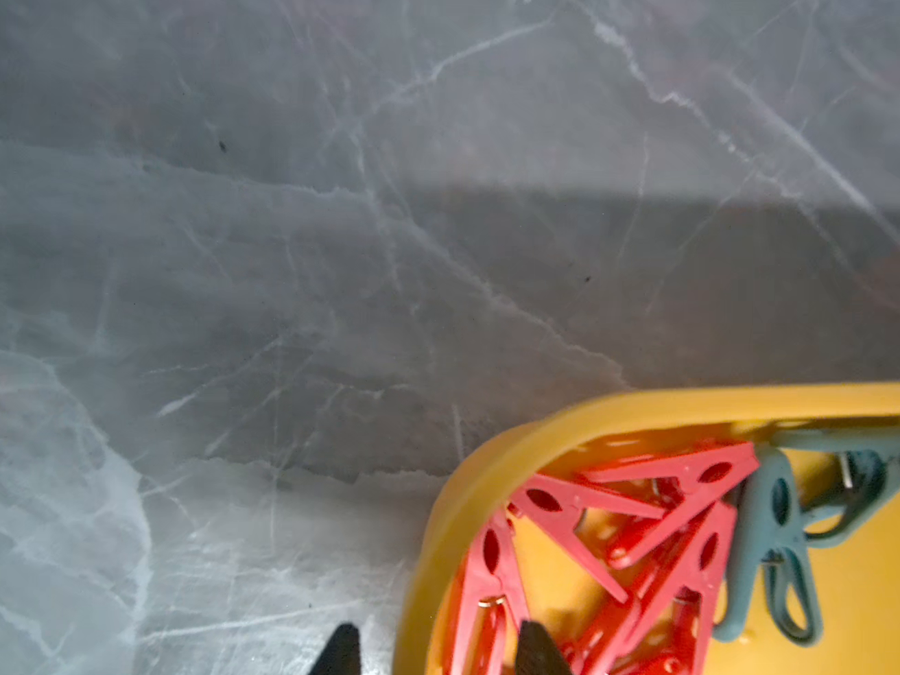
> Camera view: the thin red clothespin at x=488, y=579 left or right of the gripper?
right
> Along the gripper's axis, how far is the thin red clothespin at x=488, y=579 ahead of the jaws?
approximately 3.1 cm
